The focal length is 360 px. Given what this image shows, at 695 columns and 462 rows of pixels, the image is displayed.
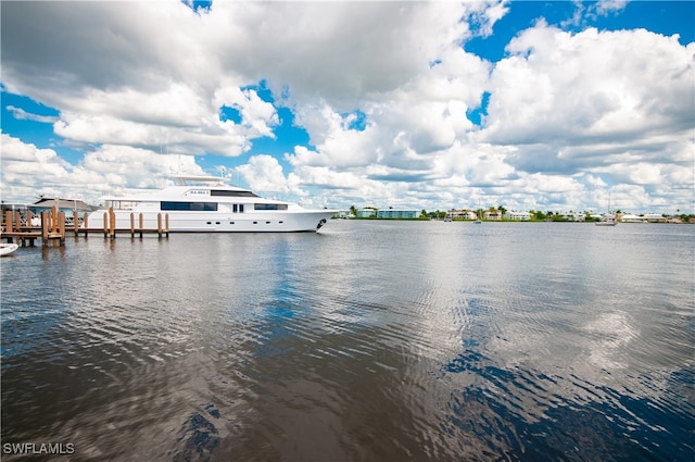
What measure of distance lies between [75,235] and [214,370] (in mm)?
42343

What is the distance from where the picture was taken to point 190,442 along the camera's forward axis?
15.6ft

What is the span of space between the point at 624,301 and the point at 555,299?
8.02ft

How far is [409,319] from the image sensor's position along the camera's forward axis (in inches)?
421

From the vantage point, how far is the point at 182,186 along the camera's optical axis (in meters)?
50.9

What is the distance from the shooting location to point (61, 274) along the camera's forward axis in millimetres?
16766

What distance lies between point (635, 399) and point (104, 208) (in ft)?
187

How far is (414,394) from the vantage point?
618cm

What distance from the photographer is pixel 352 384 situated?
6.48 m

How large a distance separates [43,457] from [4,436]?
0.90 m

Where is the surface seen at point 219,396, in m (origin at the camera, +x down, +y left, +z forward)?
(2.71, 2.10, 5.96)

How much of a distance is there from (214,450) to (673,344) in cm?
1055

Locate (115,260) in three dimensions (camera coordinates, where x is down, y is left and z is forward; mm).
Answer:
(1799, 14227, 22266)

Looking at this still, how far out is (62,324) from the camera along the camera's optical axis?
945 centimetres

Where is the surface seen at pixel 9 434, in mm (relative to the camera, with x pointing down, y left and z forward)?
(2737, 4560, 4891)

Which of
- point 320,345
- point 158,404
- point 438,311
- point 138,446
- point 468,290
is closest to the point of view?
point 138,446

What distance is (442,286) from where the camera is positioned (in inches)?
622

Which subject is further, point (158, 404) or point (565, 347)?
point (565, 347)

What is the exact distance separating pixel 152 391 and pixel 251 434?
222cm

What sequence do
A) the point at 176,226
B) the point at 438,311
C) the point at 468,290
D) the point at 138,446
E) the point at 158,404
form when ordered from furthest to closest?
the point at 176,226 → the point at 468,290 → the point at 438,311 → the point at 158,404 → the point at 138,446

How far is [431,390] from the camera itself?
6.29 m

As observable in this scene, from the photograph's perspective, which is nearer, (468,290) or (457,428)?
(457,428)

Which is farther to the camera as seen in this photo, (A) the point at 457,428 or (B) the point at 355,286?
(B) the point at 355,286
